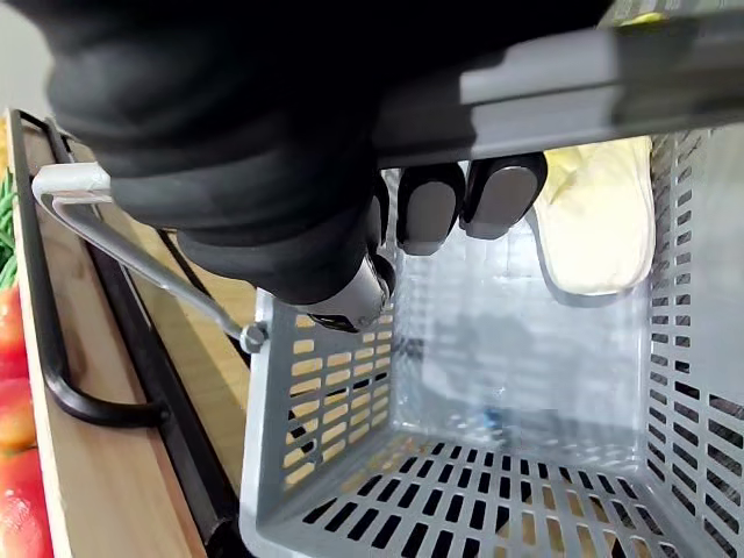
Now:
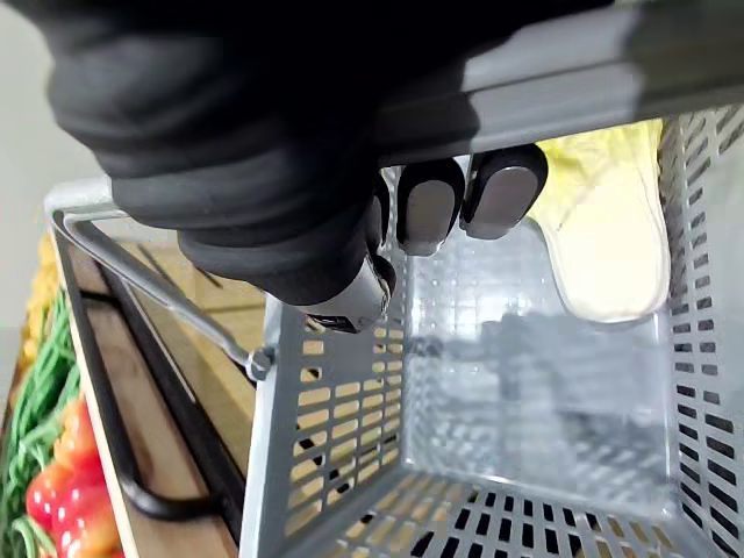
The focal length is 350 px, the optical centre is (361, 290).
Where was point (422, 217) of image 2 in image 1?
on the gripper
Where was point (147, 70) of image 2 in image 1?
on the gripper
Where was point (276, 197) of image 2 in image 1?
on the gripper
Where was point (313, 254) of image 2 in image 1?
on the gripper
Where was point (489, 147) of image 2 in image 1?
on the gripper
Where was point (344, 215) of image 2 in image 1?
on the gripper
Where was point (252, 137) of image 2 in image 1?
on the gripper
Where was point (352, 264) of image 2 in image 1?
on the gripper
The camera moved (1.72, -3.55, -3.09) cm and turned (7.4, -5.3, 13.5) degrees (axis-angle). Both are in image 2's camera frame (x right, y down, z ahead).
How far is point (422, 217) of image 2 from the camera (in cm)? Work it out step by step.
Match in image 1: it moves with the camera, so can't triangulate
Depth: about 10.0 cm
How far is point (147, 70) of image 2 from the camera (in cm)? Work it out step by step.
Match in image 1: it moves with the camera, so can't triangulate
Depth: about 4.0 cm
